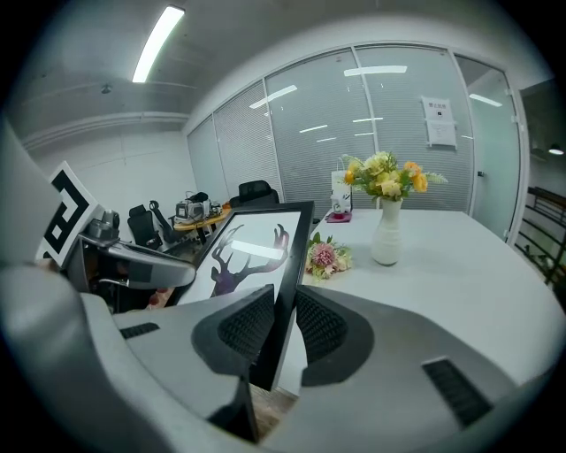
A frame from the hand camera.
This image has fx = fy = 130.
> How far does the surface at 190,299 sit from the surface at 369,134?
155.2 centimetres
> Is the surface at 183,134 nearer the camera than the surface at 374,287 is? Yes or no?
no
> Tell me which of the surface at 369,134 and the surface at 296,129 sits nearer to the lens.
the surface at 369,134
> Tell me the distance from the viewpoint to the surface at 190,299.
11.6 centimetres
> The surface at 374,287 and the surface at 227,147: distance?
245.0 centimetres
